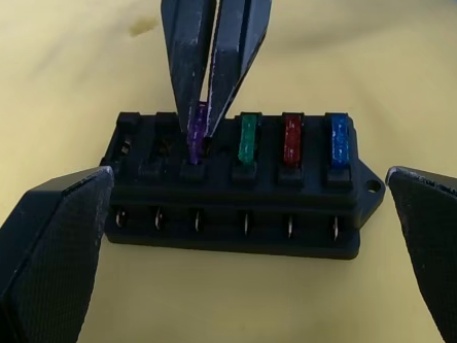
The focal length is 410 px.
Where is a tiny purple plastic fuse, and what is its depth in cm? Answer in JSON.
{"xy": [197, 130], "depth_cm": 13.9}
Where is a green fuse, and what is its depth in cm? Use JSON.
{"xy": [249, 119], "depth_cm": 14.4}
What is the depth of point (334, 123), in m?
0.139
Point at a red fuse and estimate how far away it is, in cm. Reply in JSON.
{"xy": [292, 119], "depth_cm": 14.3}
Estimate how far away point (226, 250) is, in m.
0.149
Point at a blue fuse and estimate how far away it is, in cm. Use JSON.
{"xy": [339, 119], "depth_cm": 14.0}
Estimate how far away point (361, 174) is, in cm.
15.0
